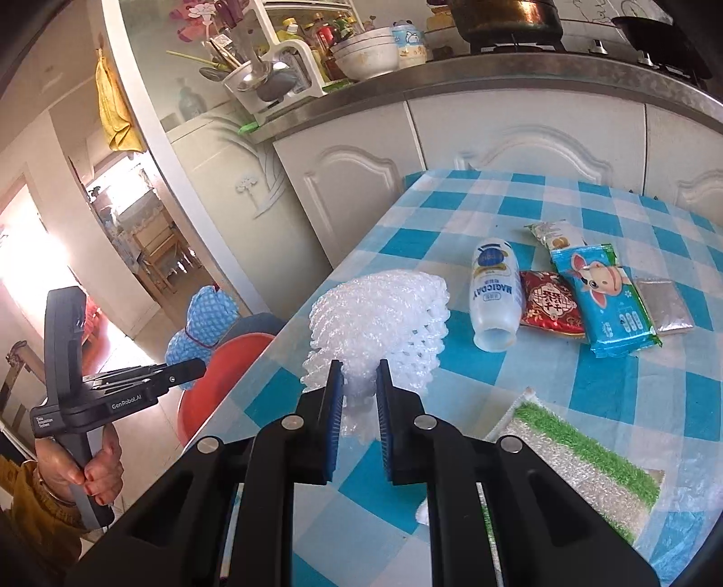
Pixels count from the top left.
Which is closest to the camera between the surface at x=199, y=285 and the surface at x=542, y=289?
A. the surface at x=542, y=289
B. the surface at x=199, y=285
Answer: A
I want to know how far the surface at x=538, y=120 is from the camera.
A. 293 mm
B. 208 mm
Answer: A
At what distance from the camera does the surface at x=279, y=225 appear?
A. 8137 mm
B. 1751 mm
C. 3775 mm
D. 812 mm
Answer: D
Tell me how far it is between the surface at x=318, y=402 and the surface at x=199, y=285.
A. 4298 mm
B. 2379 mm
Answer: B
